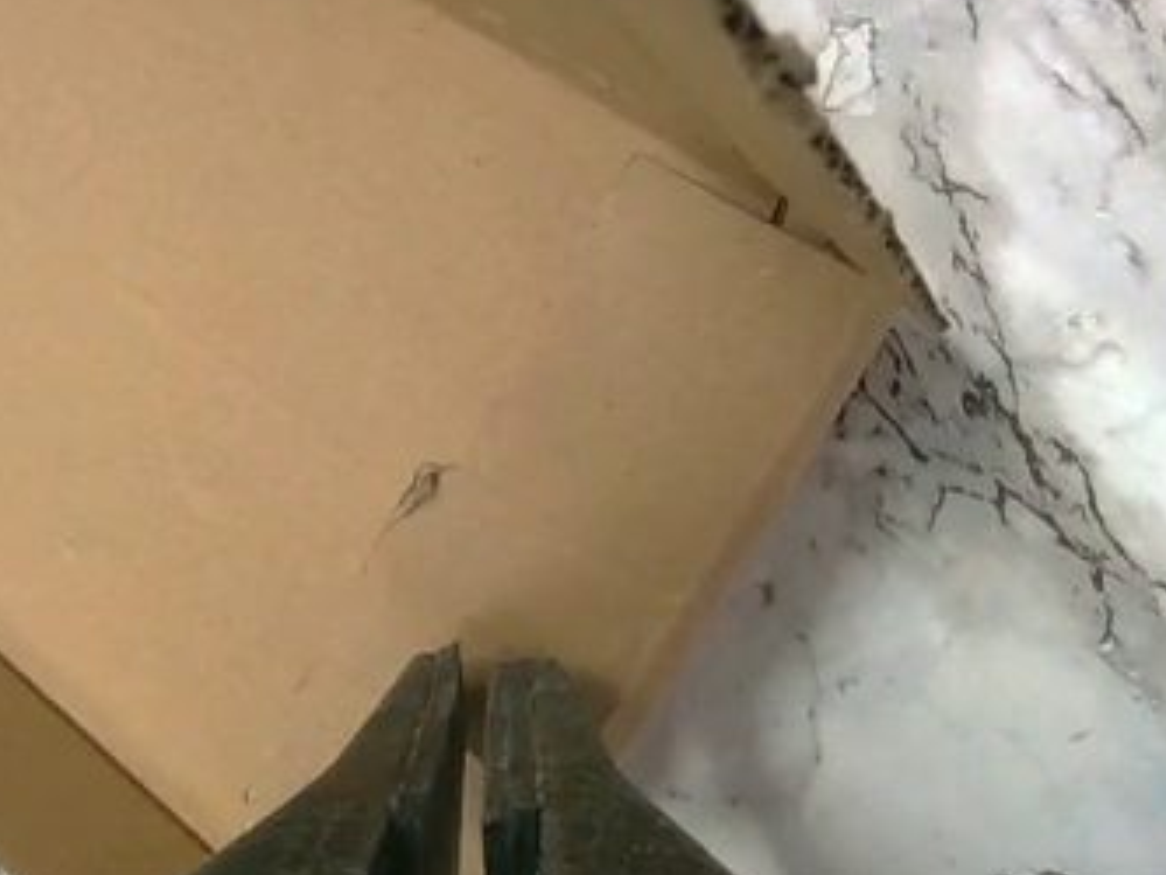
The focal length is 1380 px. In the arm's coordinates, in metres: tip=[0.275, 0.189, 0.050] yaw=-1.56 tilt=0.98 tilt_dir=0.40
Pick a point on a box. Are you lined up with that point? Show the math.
Box: at (166, 208)
Where the gripper would land if it went straight down: (582, 657)
Error right in the image ~ -0.072 m
Error up in the image ~ 0.064 m
Image right, in the arm's axes = (cos(yaw), sin(yaw)) = (cos(-1.56), sin(-1.56)) = (0.011, -1.000)
Image up, in the arm's axes = (-sin(yaw), cos(yaw)) = (1.000, 0.011)
Move = error right * image right + error up * image up = -0.072 * (0.011, -1.000) + 0.064 * (1.000, 0.011) = (0.063, 0.073) m
New position = tip + move = (0.275, 0.189) + (0.063, 0.073) = (0.338, 0.262) m
Distance to move = sqrt(0.063**2 + 0.073**2) = 0.096 m
Lined up (within 0.02 m)? 0.096 >= 0.02, so no
